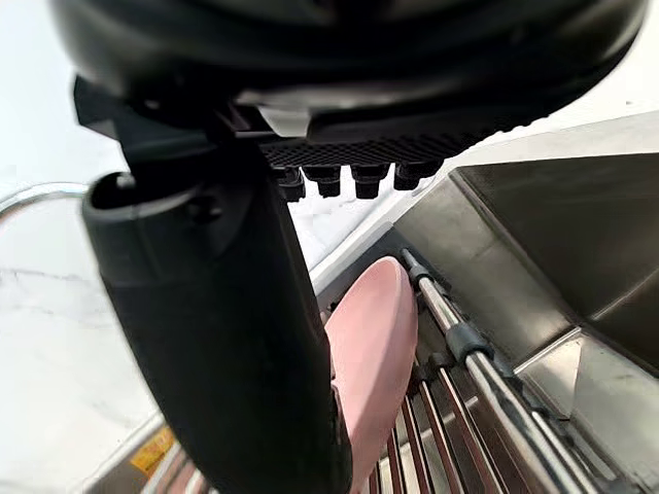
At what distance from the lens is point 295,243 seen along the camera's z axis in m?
0.073

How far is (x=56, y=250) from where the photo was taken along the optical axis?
0.463 meters

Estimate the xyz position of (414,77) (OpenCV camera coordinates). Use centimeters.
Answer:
(1.2, -2.7, 4.7)

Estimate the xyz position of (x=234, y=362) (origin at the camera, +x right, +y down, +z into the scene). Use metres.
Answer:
(-0.018, 0.019, 0.054)

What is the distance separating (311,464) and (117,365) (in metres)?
0.585

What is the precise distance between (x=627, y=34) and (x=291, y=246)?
66mm

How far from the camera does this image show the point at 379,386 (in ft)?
0.417

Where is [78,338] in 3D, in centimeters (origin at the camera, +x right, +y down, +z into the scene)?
(-42.1, 14.0, 50.0)

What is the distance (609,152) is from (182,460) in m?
0.277

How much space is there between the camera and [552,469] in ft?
0.217

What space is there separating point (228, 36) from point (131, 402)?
0.664 meters

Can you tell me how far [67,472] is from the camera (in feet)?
1.909

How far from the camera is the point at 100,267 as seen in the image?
4.7 cm

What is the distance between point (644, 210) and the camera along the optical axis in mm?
123

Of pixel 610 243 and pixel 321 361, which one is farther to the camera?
pixel 610 243

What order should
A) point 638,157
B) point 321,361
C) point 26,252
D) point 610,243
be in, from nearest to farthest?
point 321,361 < point 638,157 < point 610,243 < point 26,252

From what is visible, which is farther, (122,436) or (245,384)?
(122,436)

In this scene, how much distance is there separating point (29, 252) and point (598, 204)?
0.673 metres

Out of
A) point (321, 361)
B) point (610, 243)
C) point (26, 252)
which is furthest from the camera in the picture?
point (26, 252)

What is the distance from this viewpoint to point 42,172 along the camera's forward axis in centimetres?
42.9

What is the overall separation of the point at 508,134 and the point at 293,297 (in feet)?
0.867

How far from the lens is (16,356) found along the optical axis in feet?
1.682

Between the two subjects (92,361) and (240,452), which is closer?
(240,452)
